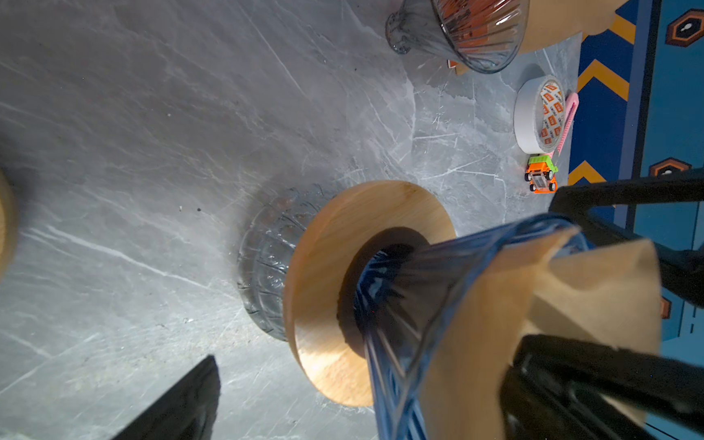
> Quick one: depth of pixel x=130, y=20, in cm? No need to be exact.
15
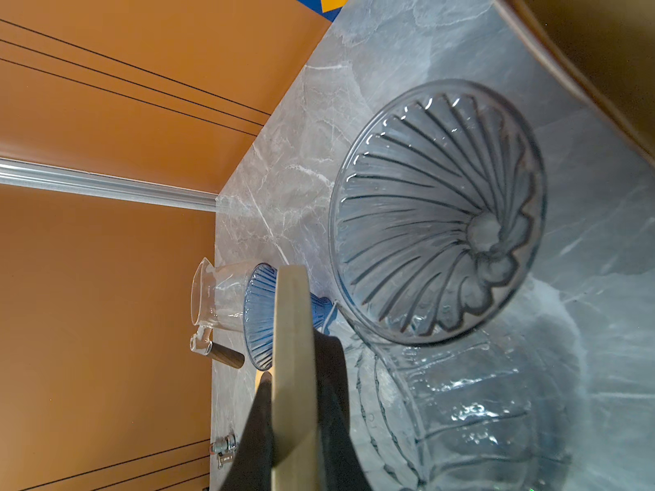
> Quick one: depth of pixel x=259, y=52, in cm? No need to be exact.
40
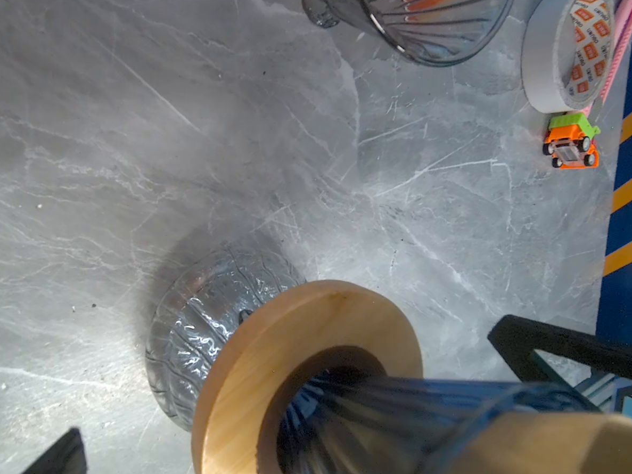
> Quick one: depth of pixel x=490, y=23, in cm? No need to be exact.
19
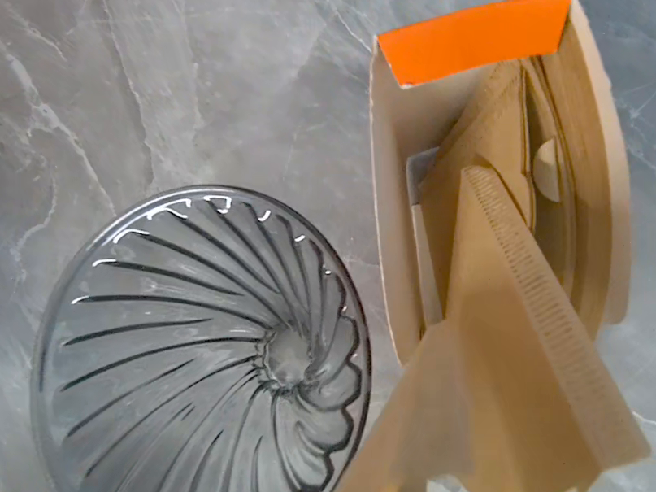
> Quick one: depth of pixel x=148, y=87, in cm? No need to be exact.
30
